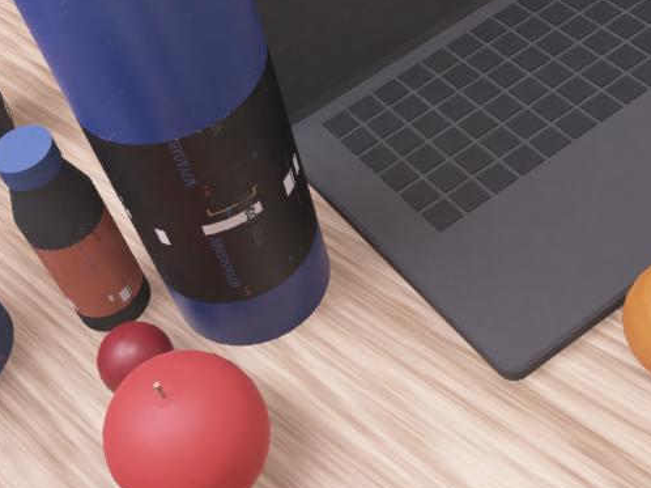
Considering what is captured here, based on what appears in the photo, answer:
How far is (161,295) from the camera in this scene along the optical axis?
0.529 meters

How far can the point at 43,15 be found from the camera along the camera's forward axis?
1.095ft

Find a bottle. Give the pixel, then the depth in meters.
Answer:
(71, 229), 0.454 meters

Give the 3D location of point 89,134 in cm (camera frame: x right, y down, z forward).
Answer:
(-9.8, -4.6, 39.2)

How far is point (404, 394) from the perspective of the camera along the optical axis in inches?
18.32

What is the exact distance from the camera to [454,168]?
20.89 inches

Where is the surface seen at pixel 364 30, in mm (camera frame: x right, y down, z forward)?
(23, -127, 566)

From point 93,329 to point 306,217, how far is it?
144 millimetres

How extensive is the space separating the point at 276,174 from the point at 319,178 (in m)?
0.122

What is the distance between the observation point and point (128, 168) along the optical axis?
39.5 centimetres

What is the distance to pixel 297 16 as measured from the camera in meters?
0.534

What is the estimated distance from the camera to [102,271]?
19.03 inches

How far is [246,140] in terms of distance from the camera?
0.396 m

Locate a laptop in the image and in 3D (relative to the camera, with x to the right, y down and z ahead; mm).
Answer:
[522,67], at (117, -105, 570)

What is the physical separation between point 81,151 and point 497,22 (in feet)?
0.910
